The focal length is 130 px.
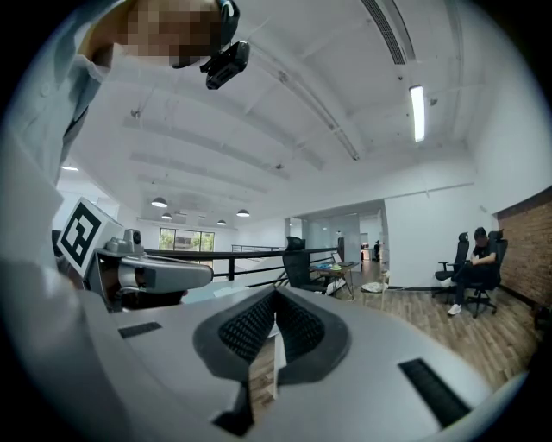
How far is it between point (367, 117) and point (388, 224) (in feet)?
7.79

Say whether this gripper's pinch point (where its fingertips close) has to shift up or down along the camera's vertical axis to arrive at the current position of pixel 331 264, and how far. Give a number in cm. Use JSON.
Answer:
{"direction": "down", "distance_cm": 66.1}

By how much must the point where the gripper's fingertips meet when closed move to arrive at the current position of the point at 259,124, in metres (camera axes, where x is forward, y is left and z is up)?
(2.340, 0.392, 2.201)

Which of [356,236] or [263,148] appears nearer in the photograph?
[263,148]

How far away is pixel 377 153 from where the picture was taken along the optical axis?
2.70m

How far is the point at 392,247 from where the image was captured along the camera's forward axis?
2409 mm

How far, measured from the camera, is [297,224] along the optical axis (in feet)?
19.02

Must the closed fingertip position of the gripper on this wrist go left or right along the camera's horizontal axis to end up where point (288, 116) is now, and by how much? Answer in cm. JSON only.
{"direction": "right", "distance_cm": 24.3}

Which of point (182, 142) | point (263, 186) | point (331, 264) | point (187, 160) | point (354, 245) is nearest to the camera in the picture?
point (331, 264)

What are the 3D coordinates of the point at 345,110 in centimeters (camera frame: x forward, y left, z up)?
(182.4, -127.3, 209.3)

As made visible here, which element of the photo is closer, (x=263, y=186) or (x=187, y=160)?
(x=187, y=160)

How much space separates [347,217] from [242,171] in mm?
4503

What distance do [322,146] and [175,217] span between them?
7.20m

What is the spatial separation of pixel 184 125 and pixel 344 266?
15.197 feet

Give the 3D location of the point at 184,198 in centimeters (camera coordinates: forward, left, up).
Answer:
(579.1, 477.9, 121.6)

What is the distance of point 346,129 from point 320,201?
224.7 centimetres

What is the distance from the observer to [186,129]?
2.49 m

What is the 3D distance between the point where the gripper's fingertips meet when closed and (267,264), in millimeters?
3409

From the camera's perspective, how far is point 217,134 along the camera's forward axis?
9.268ft

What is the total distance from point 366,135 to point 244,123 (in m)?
2.77

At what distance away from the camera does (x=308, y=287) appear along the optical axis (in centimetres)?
109.5

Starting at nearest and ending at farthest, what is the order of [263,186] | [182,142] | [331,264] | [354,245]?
1. [331,264]
2. [182,142]
3. [354,245]
4. [263,186]

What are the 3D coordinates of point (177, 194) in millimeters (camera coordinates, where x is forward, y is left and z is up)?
(5375, 4892, 1371)

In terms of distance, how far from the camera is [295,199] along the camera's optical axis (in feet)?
15.95

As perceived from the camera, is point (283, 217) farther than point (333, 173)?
Yes

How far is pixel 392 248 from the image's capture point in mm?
2392

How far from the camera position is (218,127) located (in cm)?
258.7
